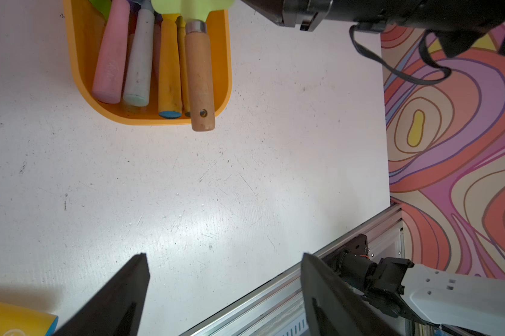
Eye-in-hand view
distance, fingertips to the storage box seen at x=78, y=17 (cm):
24.5
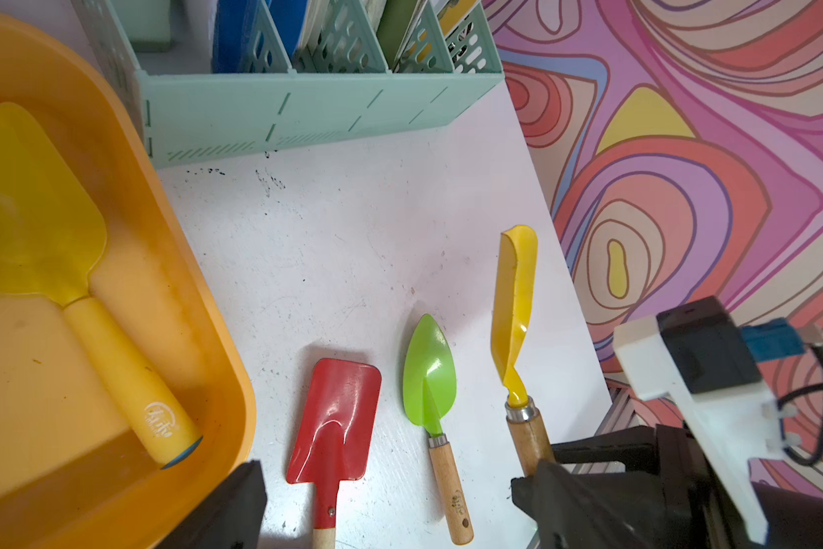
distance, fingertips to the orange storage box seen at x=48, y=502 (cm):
21.2
